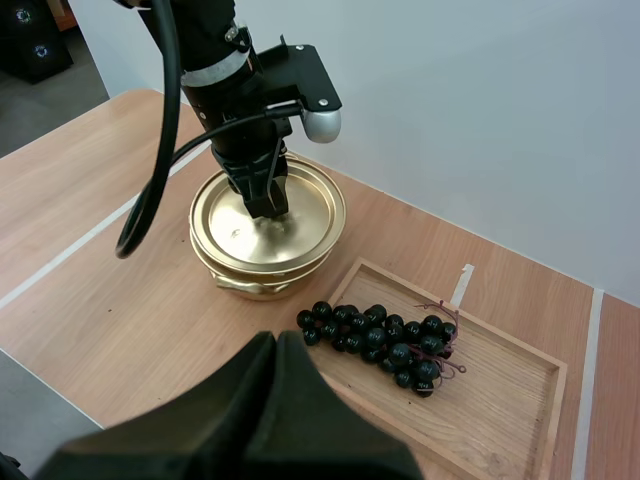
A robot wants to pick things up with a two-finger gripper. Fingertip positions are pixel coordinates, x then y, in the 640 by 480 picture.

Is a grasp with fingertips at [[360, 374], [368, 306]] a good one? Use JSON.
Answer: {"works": true}

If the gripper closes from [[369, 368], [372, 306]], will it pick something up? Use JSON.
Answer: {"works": true}

